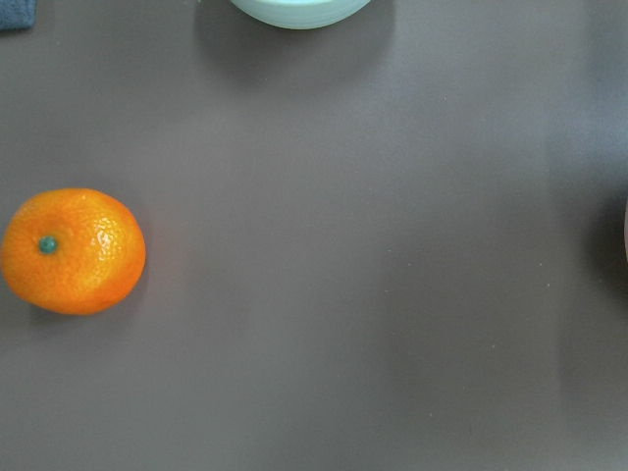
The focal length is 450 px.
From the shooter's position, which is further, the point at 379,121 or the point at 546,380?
the point at 379,121

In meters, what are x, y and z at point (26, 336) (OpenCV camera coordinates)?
(-0.179, 0.064, 0.282)

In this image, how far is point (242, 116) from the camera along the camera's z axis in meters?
0.301

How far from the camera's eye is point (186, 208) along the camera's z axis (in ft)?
0.956

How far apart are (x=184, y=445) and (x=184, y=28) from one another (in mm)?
272

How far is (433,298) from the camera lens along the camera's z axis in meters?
0.274

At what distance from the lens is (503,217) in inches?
11.04

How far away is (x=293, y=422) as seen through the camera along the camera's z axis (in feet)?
0.871

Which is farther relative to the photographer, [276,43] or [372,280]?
[276,43]

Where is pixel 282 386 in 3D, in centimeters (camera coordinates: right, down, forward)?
(-2.0, 9.0, 27.0)

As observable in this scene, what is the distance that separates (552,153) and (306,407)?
218mm

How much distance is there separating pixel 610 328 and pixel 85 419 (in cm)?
31.6

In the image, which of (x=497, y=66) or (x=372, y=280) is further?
(x=497, y=66)

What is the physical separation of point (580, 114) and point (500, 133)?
53mm

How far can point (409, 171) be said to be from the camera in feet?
0.946

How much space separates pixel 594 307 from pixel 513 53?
0.555ft

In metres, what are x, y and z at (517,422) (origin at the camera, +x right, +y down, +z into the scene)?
(0.116, 0.108, 0.259)

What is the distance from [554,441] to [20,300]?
1.090 feet

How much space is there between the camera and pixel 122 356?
0.908 feet

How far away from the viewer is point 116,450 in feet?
0.877

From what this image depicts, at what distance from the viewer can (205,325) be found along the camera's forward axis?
0.912ft
